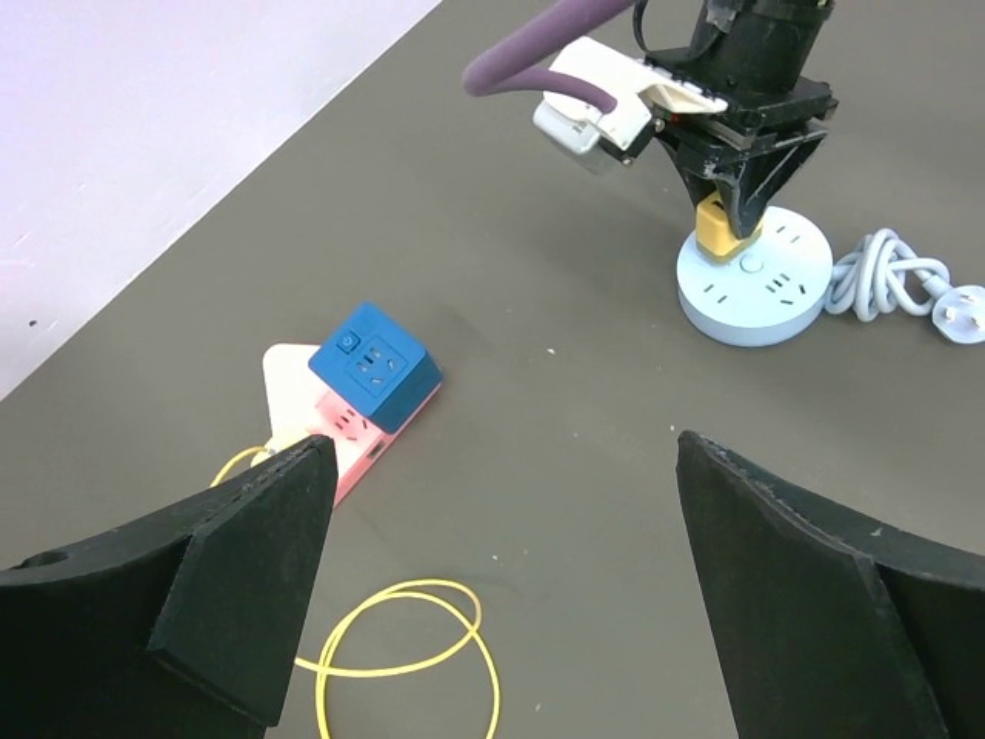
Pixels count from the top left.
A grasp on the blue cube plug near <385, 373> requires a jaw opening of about 3.1 in.
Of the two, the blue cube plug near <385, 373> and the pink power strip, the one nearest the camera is the blue cube plug.
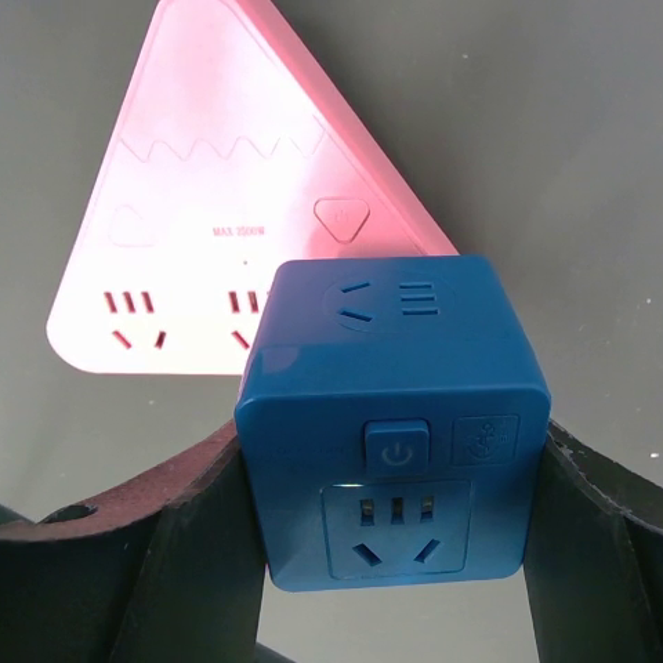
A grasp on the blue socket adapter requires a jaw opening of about 2.3 in.
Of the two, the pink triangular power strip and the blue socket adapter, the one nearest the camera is the blue socket adapter.
